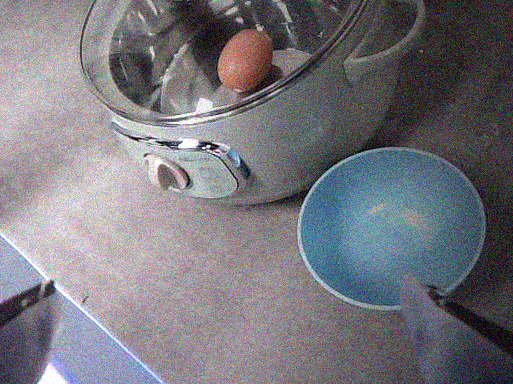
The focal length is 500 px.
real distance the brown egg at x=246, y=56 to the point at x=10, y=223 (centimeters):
32.0
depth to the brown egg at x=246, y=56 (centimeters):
41.7
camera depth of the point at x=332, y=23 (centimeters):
43.5
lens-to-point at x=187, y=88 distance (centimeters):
48.6
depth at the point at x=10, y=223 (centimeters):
53.4
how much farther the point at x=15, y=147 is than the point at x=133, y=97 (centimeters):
19.3
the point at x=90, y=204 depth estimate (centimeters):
51.1
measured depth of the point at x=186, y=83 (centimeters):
48.7
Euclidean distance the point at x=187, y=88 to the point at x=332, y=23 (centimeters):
14.8
